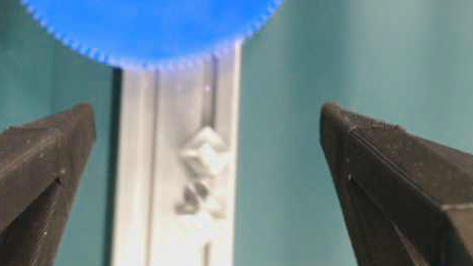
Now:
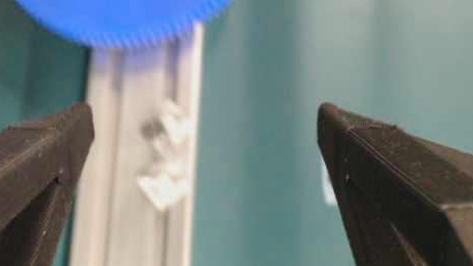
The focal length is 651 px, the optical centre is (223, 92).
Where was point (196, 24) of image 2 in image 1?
[235, 46]
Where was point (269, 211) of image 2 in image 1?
[307, 239]
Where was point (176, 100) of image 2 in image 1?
[215, 128]
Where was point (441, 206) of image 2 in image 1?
on the gripper
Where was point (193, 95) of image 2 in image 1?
[232, 124]
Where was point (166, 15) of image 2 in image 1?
[204, 44]
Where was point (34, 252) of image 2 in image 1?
on the gripper
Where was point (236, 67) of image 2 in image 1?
[276, 85]
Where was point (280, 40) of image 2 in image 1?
[323, 56]
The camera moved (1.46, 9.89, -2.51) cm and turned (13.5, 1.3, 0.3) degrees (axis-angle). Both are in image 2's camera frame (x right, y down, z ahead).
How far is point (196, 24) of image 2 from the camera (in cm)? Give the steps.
Same point in image 1: (235, 46)
Lens distortion: small
Without the rotation = (235, 46) rotated by (-13.5, -1.3, -0.3) degrees = (220, 200)
Shift in y = 200 - 24 = 176 px
Pixels from centre = 200 - 92 = 108 px
Depth = (focal length * move down - pixels from centre * move ahead) / shift = (651 * 9.89 - 108 * (-2.51)) / 176 = (6438.39 - (-271.08)) / 176 = 6709.47 / 176 = 38.1 cm
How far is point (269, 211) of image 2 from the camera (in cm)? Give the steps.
Same point in image 1: (307, 239)
Lens distortion: small
Without the rotation = (307, 239) rotated by (-13.5, -1.3, -0.3) degrees = (300, 412)
Shift in y = 412 - 211 = 201 px
Pixels from centre = 412 - 92 = 320 px
Depth = (focal length * move down - pixels from centre * move ahead) / shift = (651 * 9.89 - 320 * (-2.51)) / 201 = (6438.39 - (-803.2)) / 201 = 7241.59 / 201 = 36.0 cm
